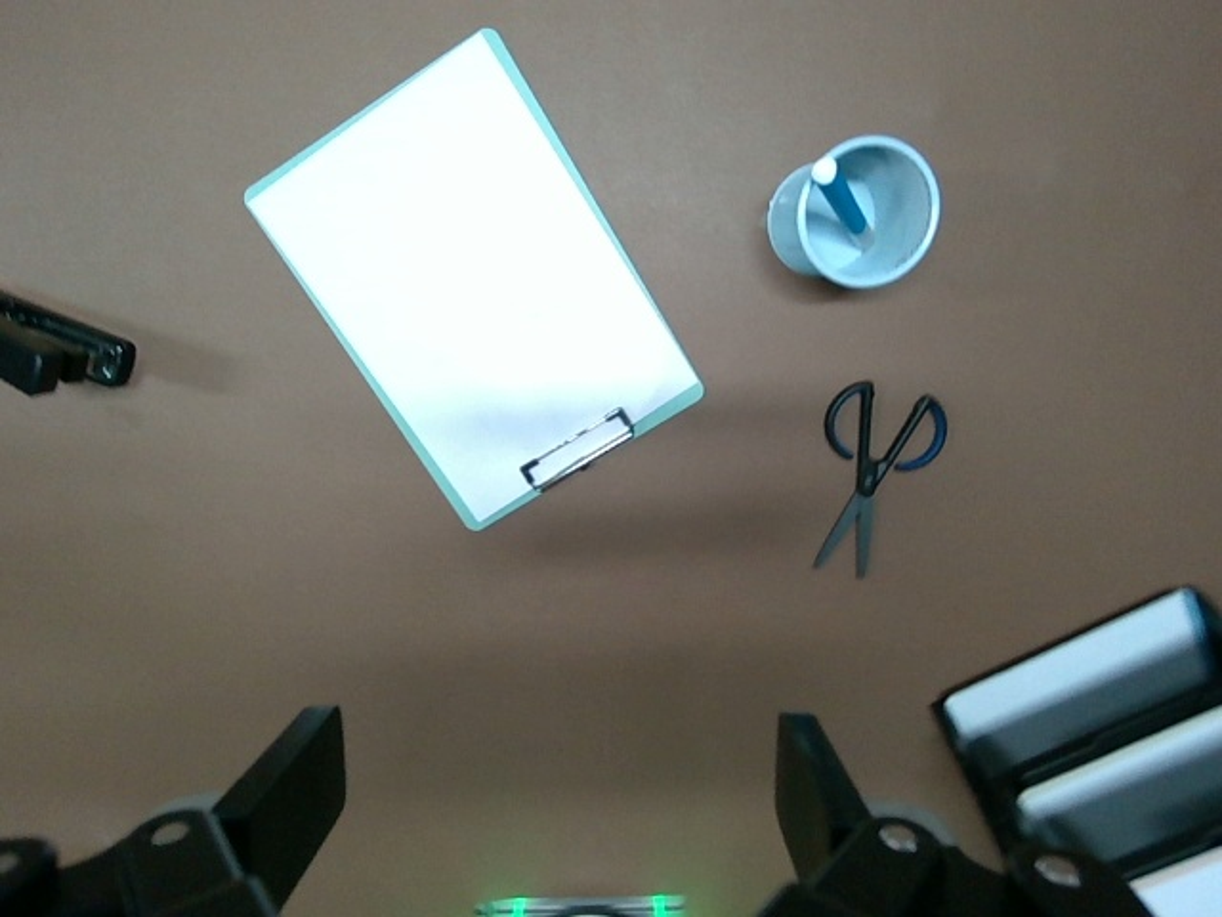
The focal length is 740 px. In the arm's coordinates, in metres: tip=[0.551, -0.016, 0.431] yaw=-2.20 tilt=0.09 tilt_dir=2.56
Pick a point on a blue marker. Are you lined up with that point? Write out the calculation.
Blue marker: pixel (841, 201)
Spot straight below the gripper: (593, 424)
Gap right in the picture ≈ 0.163 m
Gap up in the picture ≈ 0.155 m
Picture right, in the arm's axes = (cos(yaw), sin(yaw)) = (cos(-2.20), sin(-2.20)) = (-0.589, -0.808)
Picture up, in the arm's axes = (-sin(yaw), cos(yaw)) = (0.808, -0.589)
Move = gap right * picture right + gap up * picture up = 0.163 * (-0.589, -0.808) + 0.155 * (0.808, -0.589) = (0.029, -0.223) m
Target = tip + move = (0.551, -0.016) + (0.029, -0.223) = (0.580, -0.239) m
Length of the move = sqrt(0.029^2 + (-0.223)^2) = 0.225 m
Lined up (within 0.02 m)? 0.225 >= 0.02, so no
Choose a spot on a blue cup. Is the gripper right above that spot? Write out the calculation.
Blue cup: pixel (888, 258)
Spot straight below the gripper: (593, 424)
Gap right in the picture ≈ 0.201 m
Gap up in the picture ≈ 0.120 m
Picture right, in the arm's axes = (cos(yaw), sin(yaw)) = (cos(-2.20), sin(-2.20)) = (-0.589, -0.808)
Picture up, in the arm's axes = (-sin(yaw), cos(yaw)) = (0.808, -0.589)
Move = gap right * picture right + gap up * picture up = 0.201 * (-0.589, -0.808) + 0.120 * (0.808, -0.589) = (-0.021, -0.233) m
Target = tip + move = (0.551, -0.016) + (-0.021, -0.233) = (0.530, -0.249) m
Length of the move = sqrt((-0.021)^2 + (-0.233)^2) = 0.234 m
Lined up (within 0.02 m)? 0.234 >= 0.02, so no
